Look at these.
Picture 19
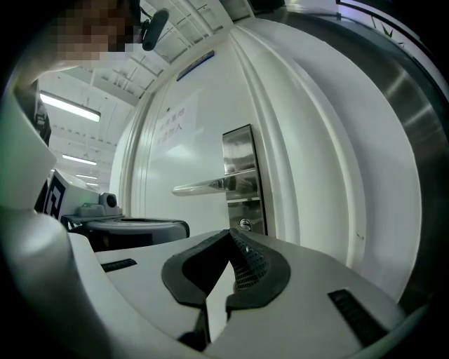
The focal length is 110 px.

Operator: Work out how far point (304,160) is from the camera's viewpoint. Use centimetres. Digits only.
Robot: 12.1
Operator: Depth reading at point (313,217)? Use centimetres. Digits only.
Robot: 10.4
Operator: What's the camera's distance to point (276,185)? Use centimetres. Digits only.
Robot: 14.3
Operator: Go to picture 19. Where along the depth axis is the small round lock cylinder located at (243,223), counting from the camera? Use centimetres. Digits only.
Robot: 17.6
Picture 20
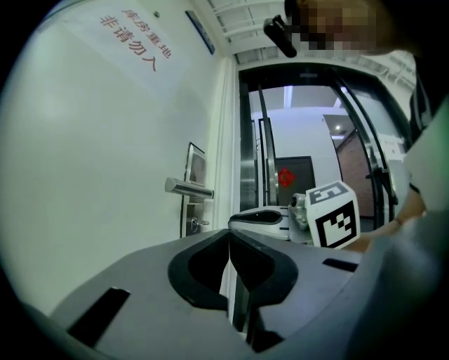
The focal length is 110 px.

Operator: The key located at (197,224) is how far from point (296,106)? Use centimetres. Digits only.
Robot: 486.8
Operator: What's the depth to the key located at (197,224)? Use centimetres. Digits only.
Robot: 25.2
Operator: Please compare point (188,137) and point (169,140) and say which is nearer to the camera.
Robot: point (169,140)
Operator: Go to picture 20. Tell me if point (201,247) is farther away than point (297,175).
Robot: no
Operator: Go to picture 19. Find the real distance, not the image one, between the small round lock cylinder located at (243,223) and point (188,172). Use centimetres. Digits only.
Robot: 19.5
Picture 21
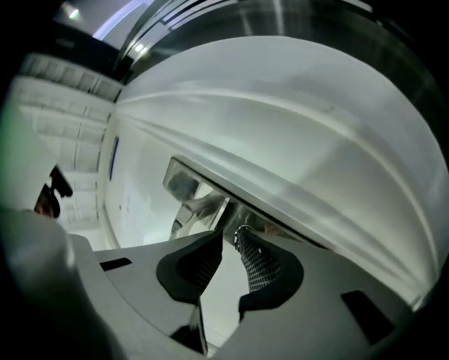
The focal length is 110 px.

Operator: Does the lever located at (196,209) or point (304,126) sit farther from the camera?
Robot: lever located at (196,209)
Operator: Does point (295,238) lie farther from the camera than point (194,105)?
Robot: no
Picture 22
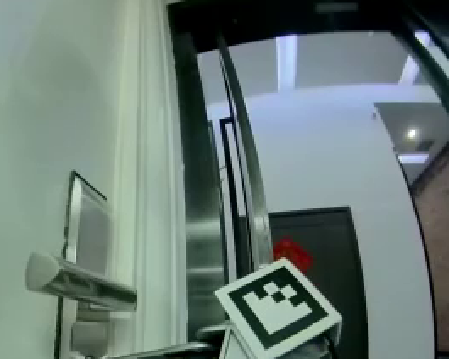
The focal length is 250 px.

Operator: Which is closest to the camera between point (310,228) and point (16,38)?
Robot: point (16,38)
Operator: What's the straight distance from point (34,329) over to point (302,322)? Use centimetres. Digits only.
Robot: 19.6
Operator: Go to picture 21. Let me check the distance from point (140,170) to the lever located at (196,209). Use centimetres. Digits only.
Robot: 28.7
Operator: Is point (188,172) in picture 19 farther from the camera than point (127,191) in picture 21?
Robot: no
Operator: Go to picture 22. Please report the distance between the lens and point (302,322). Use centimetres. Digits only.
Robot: 15.5
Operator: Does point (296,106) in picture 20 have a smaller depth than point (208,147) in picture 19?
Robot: no
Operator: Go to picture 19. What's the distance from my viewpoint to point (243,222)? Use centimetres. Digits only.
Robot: 17.7
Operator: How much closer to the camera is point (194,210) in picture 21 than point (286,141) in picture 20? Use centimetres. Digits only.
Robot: 315.8
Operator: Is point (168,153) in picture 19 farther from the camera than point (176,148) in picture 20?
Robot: yes
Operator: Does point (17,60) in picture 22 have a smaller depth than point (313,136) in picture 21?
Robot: no
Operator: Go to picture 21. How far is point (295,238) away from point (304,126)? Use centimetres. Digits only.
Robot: 12.5
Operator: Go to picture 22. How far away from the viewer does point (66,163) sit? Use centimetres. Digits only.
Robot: 23.1
